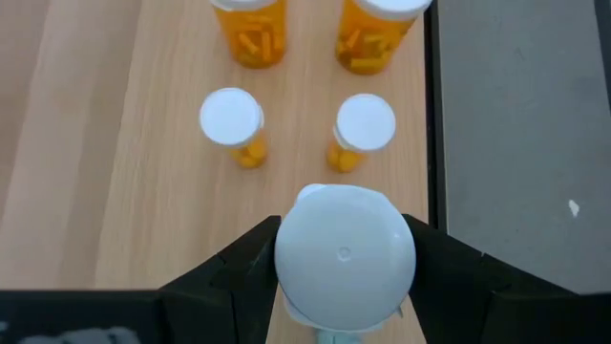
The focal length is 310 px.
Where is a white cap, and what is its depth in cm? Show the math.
Position in the image: (230, 111)
Edges: (200, 117), (263, 117)
Size in pixels = 263 − 200 = 63 px
Physical size ≈ 2.7 cm
Distance from the camera = focal length × physical size / size in pixels = 310 × 2.7 / 63 = 13.3 cm
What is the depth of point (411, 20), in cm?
15.3
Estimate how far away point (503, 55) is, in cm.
106.3
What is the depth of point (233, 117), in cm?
13.3
